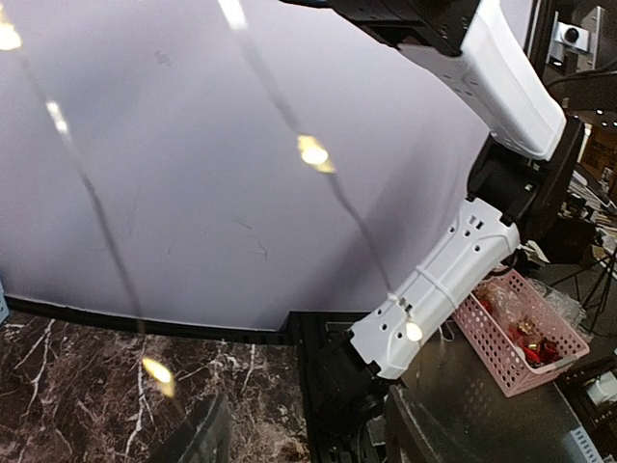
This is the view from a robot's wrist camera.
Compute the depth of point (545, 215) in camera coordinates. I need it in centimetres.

24.4 centimetres

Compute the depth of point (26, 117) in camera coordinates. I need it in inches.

13.6 inches

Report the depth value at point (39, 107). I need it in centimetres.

34.3 centimetres

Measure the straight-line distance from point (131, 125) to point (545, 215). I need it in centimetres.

48.3 centimetres

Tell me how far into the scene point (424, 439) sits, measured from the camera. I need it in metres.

0.063 metres

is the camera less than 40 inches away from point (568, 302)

no

